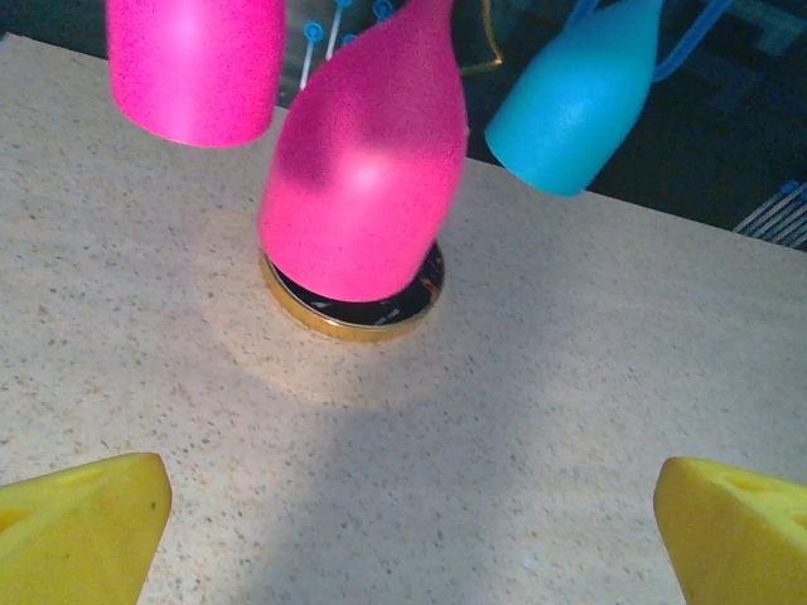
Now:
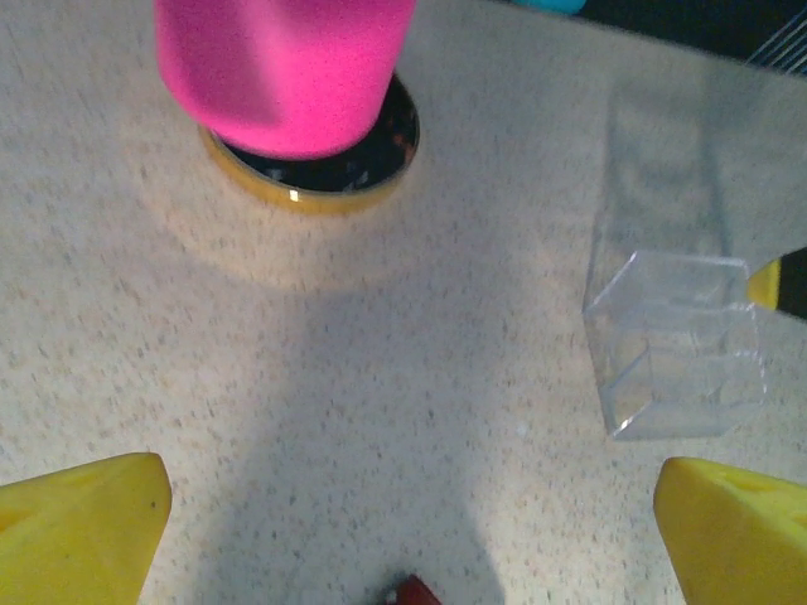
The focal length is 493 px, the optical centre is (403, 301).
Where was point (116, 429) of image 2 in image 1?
hidden
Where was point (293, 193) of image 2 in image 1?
[332, 322]
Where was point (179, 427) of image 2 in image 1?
[209, 525]
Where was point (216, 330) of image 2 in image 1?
[253, 437]
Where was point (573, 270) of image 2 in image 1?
[577, 407]
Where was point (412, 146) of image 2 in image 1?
[437, 288]
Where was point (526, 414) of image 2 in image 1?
[530, 544]
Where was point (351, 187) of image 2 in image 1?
[382, 320]
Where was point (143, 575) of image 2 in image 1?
on the gripper
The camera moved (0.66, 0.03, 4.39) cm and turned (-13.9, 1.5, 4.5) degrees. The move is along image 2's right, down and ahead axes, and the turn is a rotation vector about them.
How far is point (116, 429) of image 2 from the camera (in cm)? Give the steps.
Same point in image 1: hidden, so can't triangulate
Depth by eye ~ 24.9 cm
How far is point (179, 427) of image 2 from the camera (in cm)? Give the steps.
Same point in image 1: (209, 525)
Lens distortion: small
Corrected for the turn = (209, 525) rotated by (13.9, -1.5, -4.5) degrees = (222, 408)
Disparity in x = 222 - 179 = 43 px
Pixels from centre = 222 - 403 = -181 px
Depth = (focal length * move right - pixels from centre * move ahead) / disparity = (493 * 0.66 - (-181) * 4.39) / 43 = (325.38 - (-794.59)) / 43 = 1119.97 / 43 = 26.0 cm
